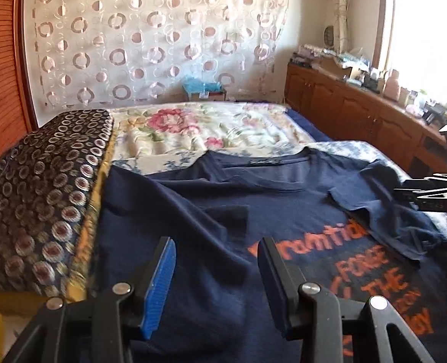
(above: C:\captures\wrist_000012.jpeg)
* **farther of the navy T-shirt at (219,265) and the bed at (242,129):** the bed
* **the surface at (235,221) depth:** 10.5 inches
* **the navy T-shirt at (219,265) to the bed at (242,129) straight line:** 39.7 inches
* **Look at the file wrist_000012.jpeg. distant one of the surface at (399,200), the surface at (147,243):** the surface at (399,200)
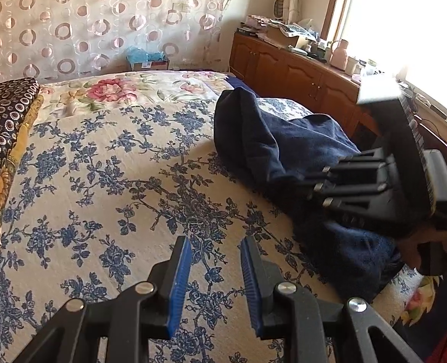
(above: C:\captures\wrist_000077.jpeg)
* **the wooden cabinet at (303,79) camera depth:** 57.8 inches
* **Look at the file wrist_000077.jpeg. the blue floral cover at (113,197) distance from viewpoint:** 9.1 inches
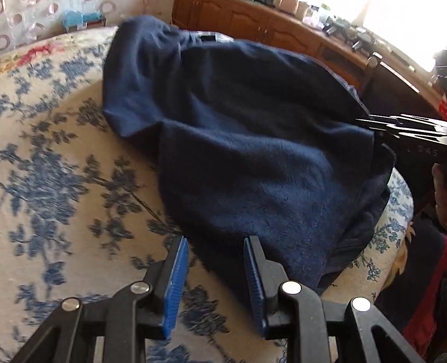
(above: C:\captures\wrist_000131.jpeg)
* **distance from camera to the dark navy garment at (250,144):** 6.3 inches
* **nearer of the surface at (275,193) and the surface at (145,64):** the surface at (275,193)
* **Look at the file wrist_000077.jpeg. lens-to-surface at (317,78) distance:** 53.9 inches
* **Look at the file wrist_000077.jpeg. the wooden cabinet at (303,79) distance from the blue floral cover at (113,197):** 62.5 inches
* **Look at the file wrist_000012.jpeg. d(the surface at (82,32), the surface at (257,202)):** 77.6 inches
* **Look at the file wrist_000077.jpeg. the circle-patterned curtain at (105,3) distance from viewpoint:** 49.3 inches
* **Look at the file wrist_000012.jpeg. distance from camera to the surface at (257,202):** 11.8 inches
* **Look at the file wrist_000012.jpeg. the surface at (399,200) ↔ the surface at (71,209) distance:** 17.0 inches
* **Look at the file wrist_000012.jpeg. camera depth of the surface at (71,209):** 6.5 inches
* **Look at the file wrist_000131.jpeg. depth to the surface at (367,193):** 7.3 inches
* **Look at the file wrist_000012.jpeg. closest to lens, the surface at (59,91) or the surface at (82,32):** the surface at (82,32)
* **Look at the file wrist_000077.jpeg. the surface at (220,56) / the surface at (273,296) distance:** 92.1 inches
